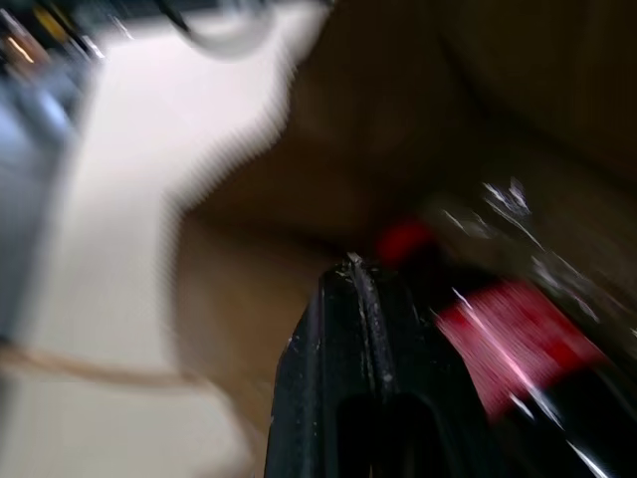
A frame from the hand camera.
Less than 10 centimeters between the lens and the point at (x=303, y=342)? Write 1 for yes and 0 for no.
1
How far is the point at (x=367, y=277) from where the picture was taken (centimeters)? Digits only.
7.8
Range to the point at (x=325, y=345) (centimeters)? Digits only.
6.3
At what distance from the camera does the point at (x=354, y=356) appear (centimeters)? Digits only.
6.2
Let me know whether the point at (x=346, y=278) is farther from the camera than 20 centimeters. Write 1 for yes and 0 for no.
0
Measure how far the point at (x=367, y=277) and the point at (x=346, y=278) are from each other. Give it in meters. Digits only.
0.004
